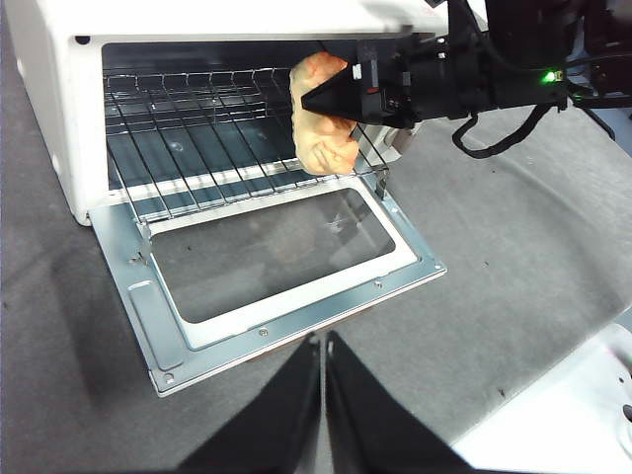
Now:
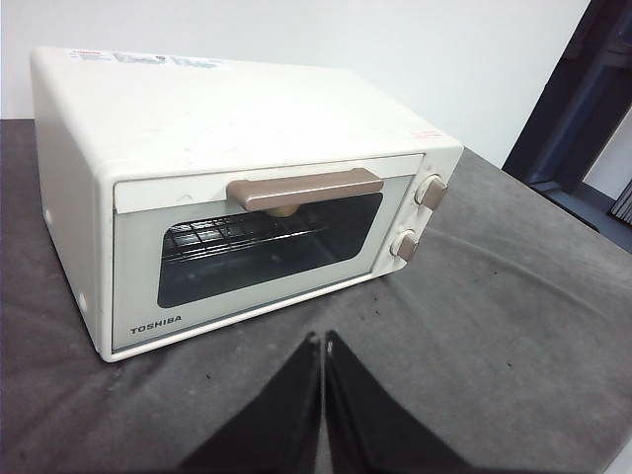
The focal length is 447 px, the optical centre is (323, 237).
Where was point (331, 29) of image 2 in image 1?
out of view
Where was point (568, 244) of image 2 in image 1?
[576, 148]
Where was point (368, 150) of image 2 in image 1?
[368, 22]
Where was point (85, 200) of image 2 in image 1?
[44, 55]
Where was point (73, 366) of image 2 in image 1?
[52, 227]
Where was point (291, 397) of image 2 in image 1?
on the gripper
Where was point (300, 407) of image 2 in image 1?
on the gripper
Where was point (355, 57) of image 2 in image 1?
out of view
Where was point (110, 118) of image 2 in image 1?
out of view
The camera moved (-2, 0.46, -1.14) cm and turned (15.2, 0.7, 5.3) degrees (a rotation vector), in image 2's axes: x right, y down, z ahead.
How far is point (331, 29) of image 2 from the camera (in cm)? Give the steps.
Match in image 1: out of view, so can't triangulate
Depth by eye ≈ 84.9 cm
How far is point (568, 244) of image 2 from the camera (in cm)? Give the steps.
Match in image 1: (576, 148)
Lens distortion: small
With the camera's turn undone = (576, 148) rotated by (-15.2, -0.7, -5.3) degrees = (559, 246)
Disparity in x = 559 - 568 = -9 px, too small to triangulate
Depth by eye ≈ 82.2 cm
